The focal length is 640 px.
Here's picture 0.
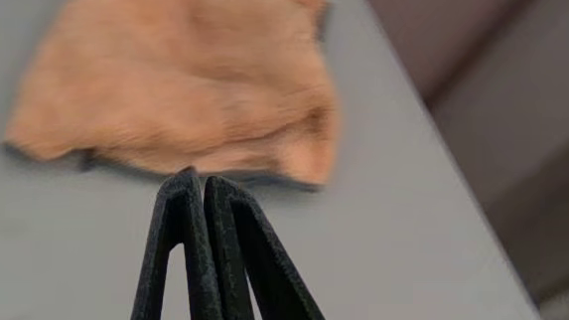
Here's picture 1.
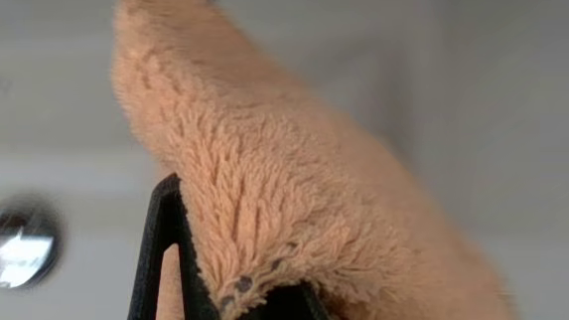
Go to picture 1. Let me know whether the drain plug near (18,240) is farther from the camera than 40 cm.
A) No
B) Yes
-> B
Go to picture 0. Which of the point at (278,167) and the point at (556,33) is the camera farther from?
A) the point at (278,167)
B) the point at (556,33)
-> B
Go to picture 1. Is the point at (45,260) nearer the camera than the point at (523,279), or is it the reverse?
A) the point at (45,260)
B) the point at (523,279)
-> B
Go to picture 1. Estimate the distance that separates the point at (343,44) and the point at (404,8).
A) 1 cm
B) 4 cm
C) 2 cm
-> B
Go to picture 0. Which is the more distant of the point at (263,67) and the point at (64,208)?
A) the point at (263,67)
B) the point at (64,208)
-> A
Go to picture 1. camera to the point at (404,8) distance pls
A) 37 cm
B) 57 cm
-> A
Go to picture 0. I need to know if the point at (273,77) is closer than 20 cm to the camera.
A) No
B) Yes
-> A
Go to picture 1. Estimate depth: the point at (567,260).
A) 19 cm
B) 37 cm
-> B
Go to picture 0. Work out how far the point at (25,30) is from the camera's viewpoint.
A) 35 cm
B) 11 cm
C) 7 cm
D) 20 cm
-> A
